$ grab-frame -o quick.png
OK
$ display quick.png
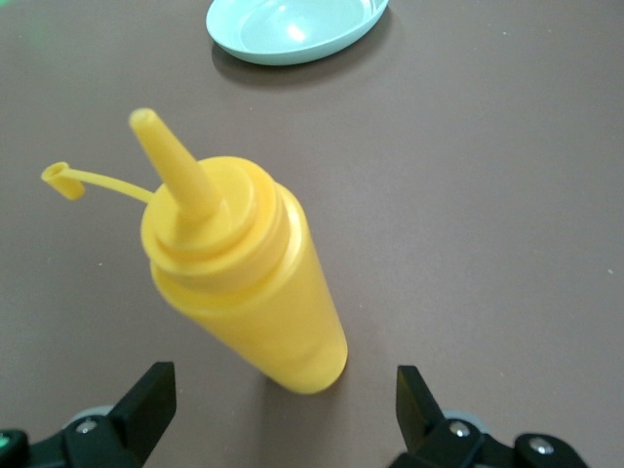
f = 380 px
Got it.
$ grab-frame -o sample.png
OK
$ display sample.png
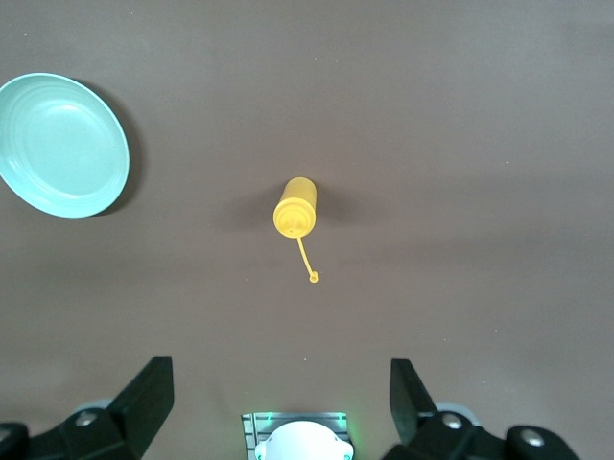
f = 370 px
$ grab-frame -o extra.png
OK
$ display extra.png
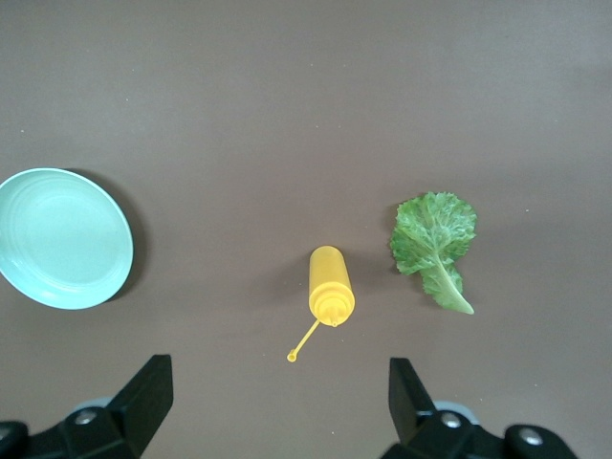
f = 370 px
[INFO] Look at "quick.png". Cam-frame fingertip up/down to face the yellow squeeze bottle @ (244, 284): Up.
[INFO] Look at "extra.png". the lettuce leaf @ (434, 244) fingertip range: 14.7 inches.
